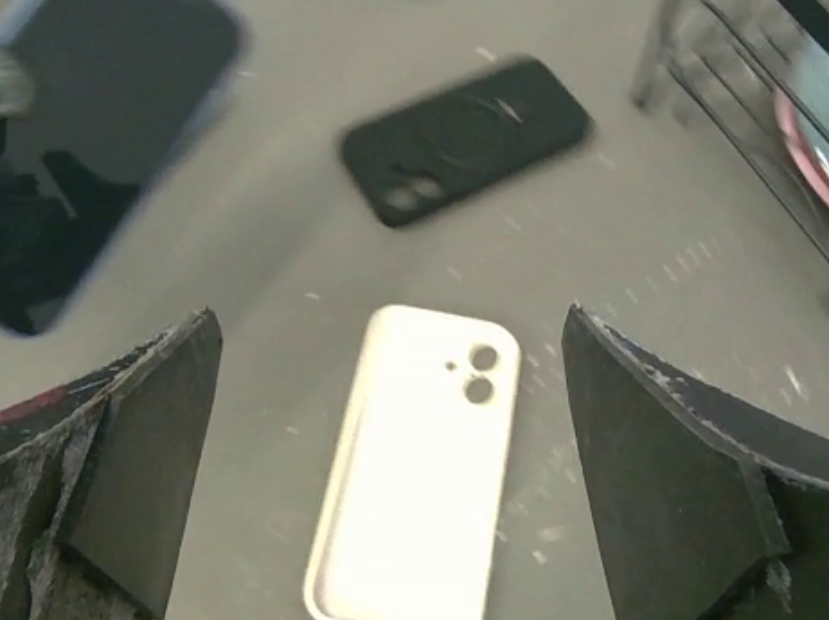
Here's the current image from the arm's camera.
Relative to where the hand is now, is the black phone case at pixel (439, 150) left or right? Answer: right
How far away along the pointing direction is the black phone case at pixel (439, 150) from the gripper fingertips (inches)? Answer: about 8.9 in
